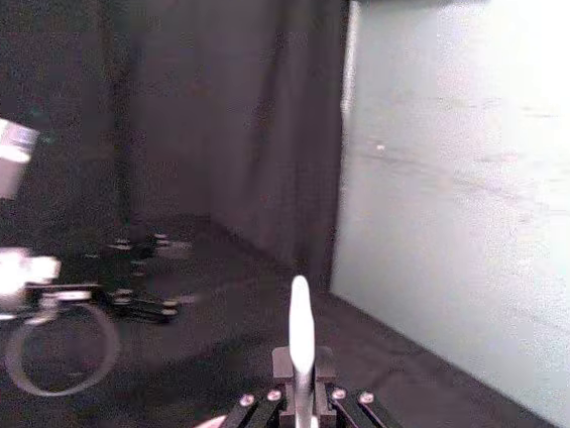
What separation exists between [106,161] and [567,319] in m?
0.869

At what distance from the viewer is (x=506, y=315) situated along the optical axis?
0.718m

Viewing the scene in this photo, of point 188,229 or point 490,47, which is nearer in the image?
point 490,47

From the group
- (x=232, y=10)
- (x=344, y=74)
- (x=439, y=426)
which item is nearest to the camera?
(x=439, y=426)

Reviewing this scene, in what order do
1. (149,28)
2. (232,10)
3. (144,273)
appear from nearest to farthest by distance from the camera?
(144,273) → (149,28) → (232,10)

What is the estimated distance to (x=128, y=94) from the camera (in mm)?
763

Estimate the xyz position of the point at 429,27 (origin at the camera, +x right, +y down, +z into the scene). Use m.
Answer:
(0.268, -0.347, 0.738)

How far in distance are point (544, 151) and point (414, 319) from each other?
42.6 centimetres

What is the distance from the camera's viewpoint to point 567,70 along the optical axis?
1.941 feet

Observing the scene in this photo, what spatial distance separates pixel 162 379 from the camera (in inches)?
16.46

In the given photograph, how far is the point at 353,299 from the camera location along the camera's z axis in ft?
3.276

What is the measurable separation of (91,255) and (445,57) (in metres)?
0.674

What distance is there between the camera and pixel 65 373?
1.363ft

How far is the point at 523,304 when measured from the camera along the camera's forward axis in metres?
0.694

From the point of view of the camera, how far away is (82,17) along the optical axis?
0.672 metres

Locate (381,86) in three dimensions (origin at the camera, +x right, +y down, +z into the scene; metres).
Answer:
(0.204, -0.269, 0.839)

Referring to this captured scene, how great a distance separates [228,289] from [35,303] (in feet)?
0.946

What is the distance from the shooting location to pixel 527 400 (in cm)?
71.8

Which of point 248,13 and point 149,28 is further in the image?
point 248,13

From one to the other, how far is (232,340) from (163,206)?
0.485 meters

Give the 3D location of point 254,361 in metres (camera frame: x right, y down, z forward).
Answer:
(-0.035, 0.169, 0.454)

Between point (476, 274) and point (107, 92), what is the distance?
0.774 meters

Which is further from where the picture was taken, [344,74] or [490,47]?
[344,74]
